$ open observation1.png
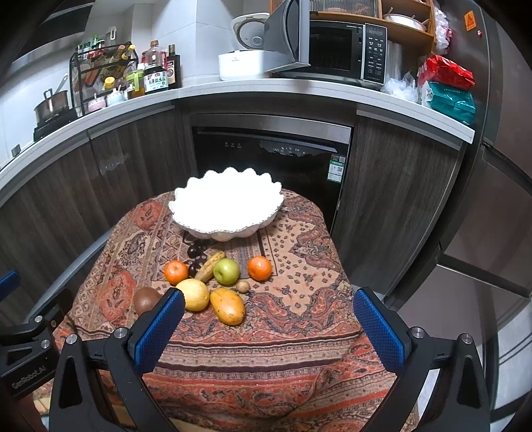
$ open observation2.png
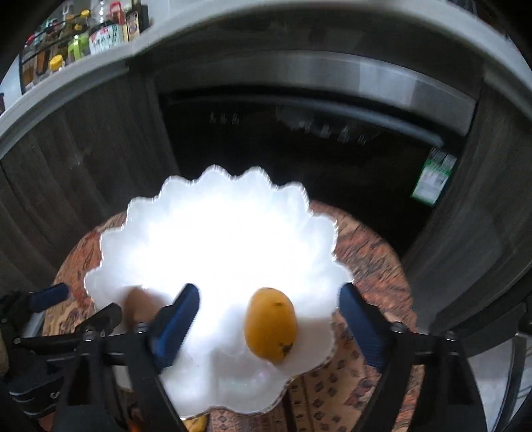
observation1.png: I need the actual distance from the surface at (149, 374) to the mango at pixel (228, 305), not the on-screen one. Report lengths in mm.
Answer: 184
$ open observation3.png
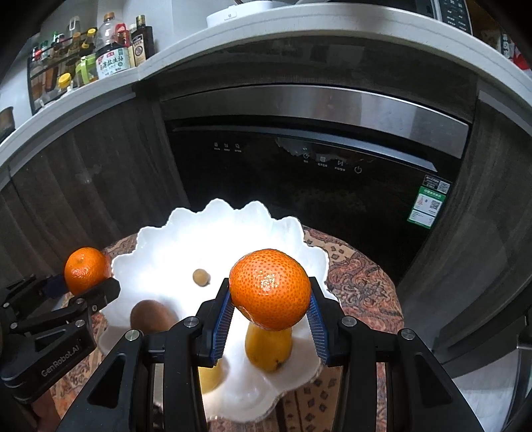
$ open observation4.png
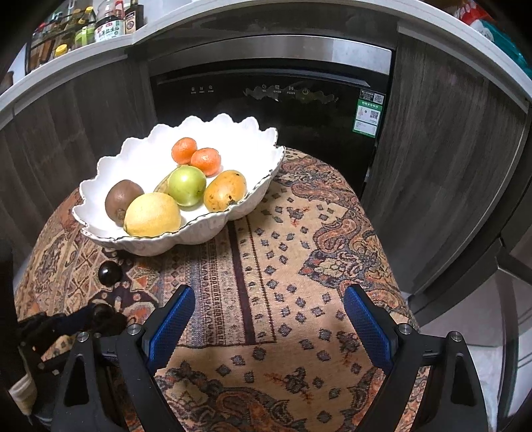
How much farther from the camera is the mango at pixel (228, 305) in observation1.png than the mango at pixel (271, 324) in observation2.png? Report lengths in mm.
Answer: 142
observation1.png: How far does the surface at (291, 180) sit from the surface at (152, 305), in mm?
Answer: 549
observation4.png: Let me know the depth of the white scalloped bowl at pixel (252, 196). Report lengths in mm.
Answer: 173
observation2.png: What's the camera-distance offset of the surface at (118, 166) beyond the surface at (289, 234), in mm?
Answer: 150
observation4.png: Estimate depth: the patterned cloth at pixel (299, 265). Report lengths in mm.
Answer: 193
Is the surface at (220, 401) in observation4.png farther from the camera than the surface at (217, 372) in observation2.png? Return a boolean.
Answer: false
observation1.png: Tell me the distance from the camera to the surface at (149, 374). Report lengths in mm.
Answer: 220
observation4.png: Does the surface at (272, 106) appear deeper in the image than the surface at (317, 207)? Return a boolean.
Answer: true
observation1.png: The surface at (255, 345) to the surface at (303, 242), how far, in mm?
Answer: 252
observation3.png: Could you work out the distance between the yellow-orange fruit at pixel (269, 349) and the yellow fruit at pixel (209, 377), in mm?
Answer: 65
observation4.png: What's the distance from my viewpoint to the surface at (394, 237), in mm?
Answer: 451
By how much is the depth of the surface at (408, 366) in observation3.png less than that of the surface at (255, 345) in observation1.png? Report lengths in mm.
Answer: 239
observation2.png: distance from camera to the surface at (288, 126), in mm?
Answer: 294
